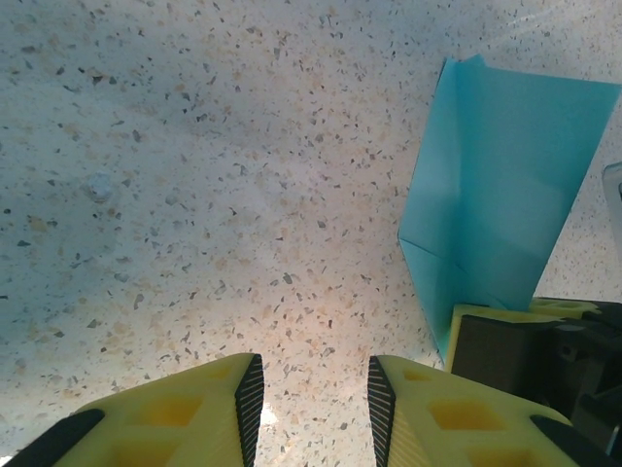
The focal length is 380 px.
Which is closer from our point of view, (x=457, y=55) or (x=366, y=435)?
(x=366, y=435)

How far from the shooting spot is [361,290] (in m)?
0.170

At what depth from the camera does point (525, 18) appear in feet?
0.767

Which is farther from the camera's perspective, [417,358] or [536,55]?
[536,55]

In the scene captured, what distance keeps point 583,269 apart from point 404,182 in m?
0.207

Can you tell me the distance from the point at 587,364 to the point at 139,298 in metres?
0.149

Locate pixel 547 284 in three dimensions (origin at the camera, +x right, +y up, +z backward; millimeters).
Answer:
(165, -36, -262)

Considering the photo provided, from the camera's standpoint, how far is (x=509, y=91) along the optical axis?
18.0 cm

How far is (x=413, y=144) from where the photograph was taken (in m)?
0.184

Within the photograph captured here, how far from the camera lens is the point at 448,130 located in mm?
198

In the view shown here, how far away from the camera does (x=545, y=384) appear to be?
5.51 inches

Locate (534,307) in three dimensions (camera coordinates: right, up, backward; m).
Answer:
(0.104, -0.035, -0.174)

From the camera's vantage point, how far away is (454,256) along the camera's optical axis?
203 millimetres

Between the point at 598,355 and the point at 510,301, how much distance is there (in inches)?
2.42

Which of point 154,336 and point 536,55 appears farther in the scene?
point 536,55

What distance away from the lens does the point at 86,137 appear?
0.110 meters

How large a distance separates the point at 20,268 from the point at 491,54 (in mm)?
243

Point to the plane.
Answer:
(497, 195)
